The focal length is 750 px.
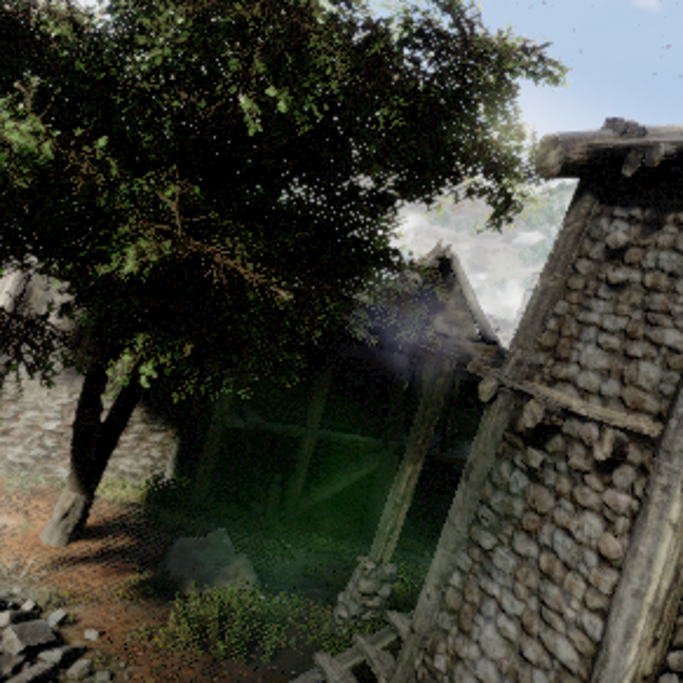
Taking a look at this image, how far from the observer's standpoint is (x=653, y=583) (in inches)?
250

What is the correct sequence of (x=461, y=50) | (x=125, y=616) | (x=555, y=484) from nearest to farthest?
(x=555, y=484), (x=461, y=50), (x=125, y=616)

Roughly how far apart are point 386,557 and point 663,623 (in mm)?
7177

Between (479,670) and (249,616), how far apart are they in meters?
5.53

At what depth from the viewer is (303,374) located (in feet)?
73.9

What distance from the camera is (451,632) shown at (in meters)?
8.57

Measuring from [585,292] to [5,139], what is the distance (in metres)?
7.00

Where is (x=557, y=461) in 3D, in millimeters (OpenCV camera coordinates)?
(2287, 1210, 7839)

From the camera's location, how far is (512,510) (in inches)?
324

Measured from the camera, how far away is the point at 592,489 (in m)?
7.30

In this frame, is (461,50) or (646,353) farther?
(461,50)

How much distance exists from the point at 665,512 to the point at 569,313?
2657 millimetres

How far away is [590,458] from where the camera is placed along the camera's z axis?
7.43 m

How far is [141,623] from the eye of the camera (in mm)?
13234

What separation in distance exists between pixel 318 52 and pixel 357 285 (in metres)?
5.06

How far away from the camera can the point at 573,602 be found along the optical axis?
7.15 meters

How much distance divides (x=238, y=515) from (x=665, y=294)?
1487 centimetres

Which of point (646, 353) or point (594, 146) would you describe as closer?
point (646, 353)

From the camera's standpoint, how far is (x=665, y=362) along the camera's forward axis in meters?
6.91

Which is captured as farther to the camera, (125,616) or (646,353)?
(125,616)

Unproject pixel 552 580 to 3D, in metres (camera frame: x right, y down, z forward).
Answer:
(2.09, 2.25, 7.46)

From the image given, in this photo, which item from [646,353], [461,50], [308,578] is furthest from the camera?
[308,578]

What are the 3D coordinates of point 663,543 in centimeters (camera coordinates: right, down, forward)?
(275, 168, 635)
